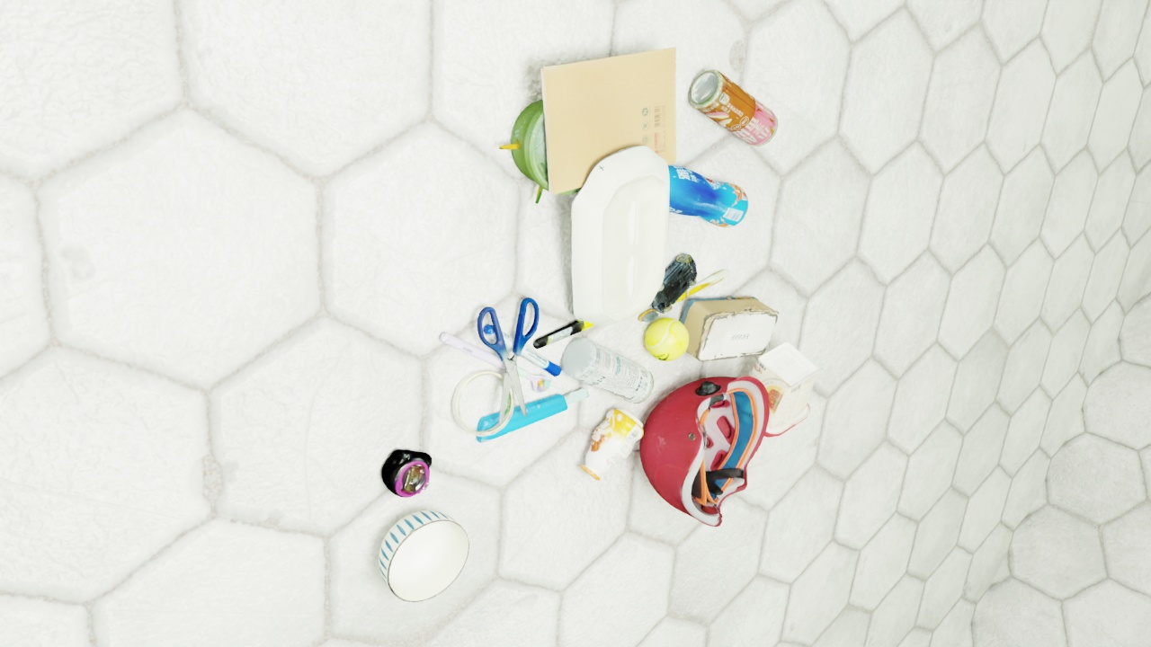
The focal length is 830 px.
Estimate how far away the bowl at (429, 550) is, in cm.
105.9
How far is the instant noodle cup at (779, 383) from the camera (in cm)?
137.8
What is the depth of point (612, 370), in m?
1.152
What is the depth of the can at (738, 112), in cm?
117.4
